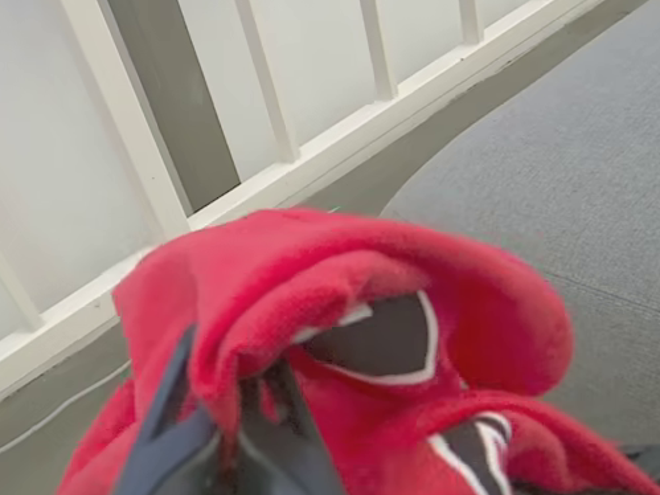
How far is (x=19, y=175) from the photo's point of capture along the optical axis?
884 millimetres

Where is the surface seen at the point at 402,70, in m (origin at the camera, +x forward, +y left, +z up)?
(1.286, -0.128, 0.329)

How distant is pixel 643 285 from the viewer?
18.94 inches

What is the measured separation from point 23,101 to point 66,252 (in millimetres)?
238

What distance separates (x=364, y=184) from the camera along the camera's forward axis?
1186 millimetres

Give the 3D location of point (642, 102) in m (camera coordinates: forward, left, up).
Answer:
(0.612, -0.259, 0.121)

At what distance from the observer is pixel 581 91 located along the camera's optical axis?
0.67 meters

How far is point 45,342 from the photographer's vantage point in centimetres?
70.3

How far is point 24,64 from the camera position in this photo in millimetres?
851

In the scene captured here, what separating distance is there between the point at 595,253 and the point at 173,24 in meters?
0.68

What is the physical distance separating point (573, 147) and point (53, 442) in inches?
27.78

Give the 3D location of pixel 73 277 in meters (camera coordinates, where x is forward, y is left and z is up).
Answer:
(0.980, 0.410, -0.045)

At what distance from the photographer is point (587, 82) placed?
678mm

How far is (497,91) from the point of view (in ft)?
4.46

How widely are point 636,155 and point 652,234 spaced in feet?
0.29

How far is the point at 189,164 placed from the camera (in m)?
1.03
